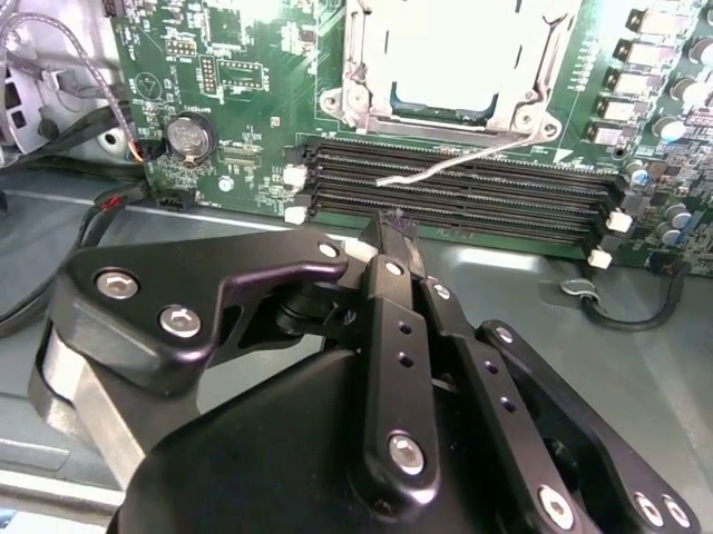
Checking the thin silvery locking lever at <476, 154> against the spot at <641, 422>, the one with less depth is the spot at <641, 422>.
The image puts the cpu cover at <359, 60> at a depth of 17.5 cm.
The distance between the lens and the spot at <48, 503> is 11.5 cm.
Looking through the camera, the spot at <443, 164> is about 19.4 cm away.
